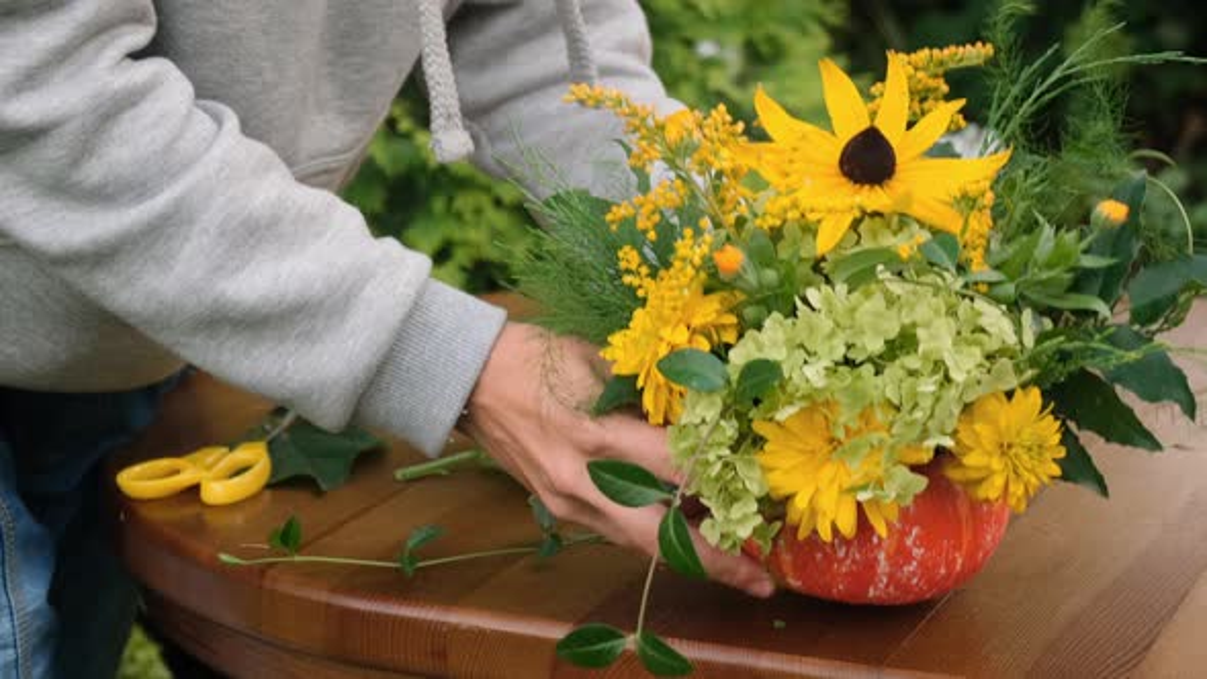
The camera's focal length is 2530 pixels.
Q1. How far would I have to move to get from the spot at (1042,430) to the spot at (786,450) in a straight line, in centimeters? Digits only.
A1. 14.1

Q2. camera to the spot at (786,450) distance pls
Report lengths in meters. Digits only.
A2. 1.395

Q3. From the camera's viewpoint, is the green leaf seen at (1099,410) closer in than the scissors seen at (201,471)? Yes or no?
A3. Yes

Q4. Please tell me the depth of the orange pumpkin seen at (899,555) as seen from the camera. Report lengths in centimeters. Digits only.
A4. 145.7

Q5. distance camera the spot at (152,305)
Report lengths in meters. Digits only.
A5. 1.542

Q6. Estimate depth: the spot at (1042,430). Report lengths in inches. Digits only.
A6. 54.7

